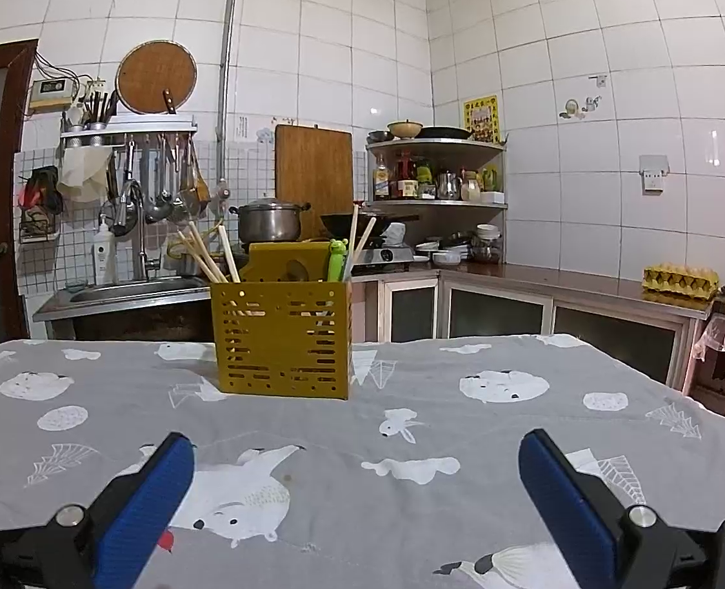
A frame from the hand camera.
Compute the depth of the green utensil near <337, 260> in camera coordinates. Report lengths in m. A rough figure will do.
Approx. 0.5m.
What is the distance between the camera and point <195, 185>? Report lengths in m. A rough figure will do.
Approx. 1.5m.
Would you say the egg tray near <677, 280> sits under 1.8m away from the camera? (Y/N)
Y.
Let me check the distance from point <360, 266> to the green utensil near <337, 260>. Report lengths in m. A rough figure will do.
Approx. 1.1m.
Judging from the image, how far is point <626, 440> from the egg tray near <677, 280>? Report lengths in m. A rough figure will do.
Approx. 1.2m.
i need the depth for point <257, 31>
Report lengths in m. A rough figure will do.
Approx. 1.6m.
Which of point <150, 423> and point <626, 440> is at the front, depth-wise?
Point <626, 440>.
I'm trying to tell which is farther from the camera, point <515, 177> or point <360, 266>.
Point <515, 177>.
